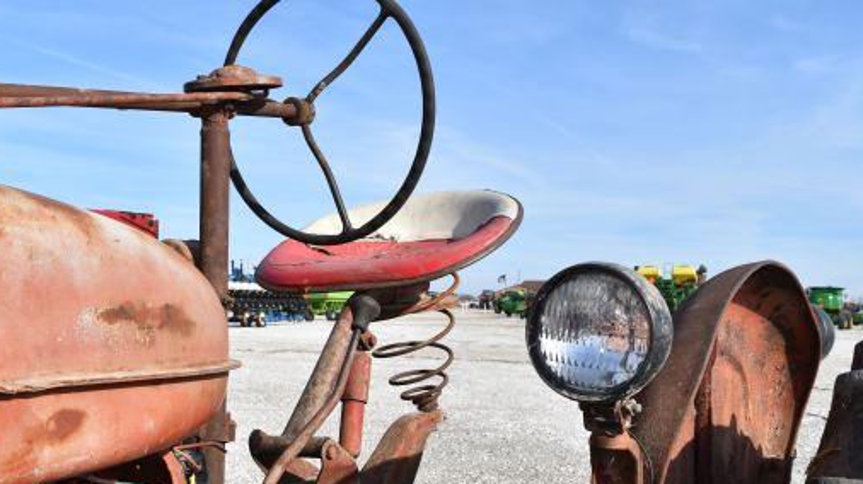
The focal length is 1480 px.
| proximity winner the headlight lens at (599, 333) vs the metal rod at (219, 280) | The headlight lens. |
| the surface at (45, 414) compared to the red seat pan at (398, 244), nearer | The surface at (45, 414). |
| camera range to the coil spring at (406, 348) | 7.9 ft. |
